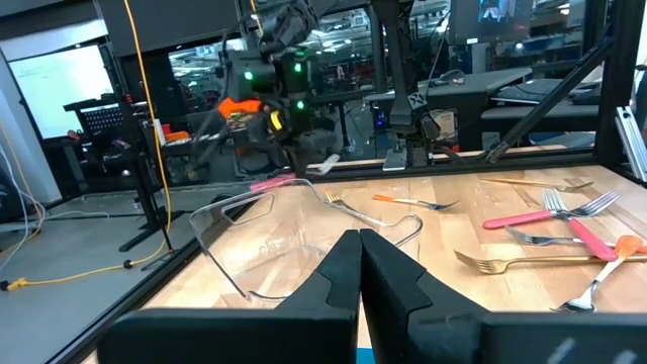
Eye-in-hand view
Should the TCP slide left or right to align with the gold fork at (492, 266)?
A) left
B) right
B)
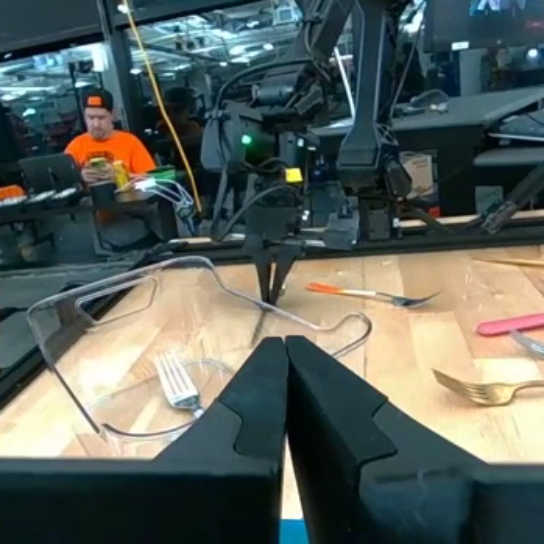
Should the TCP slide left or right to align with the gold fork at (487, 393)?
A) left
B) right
B)
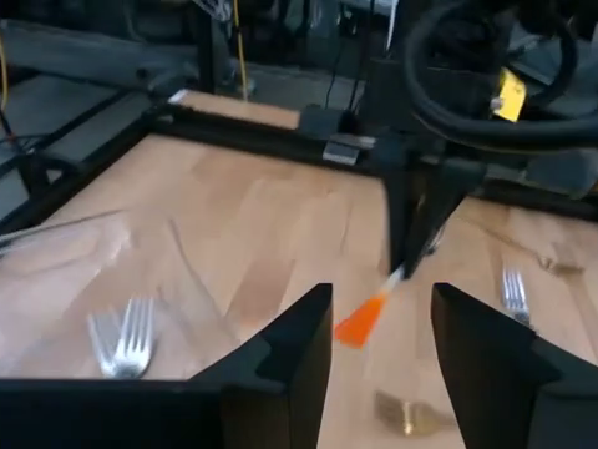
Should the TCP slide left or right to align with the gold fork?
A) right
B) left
A)
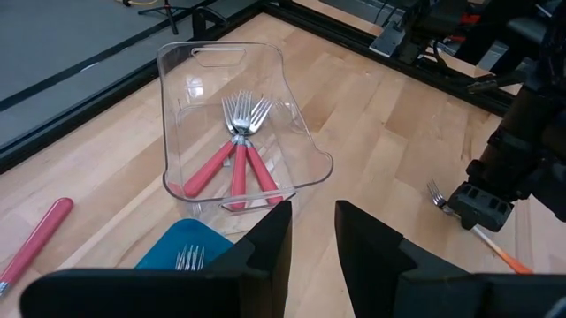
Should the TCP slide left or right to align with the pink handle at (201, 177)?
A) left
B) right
A)
